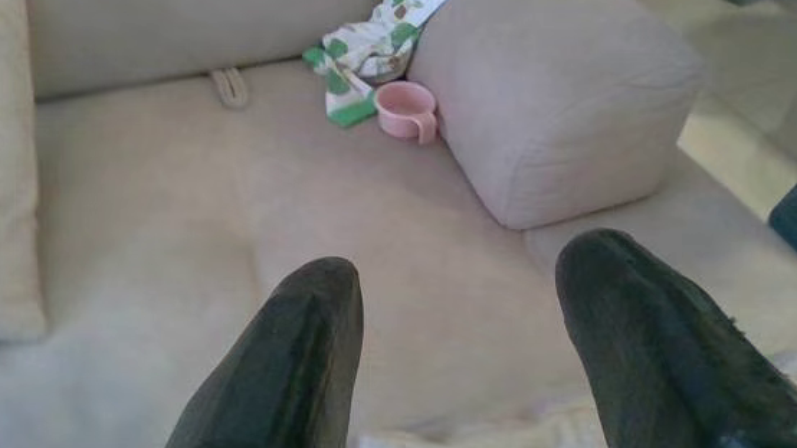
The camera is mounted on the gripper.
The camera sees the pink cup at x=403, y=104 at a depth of 75 centimeters.
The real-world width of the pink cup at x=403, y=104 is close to 7 centimeters.
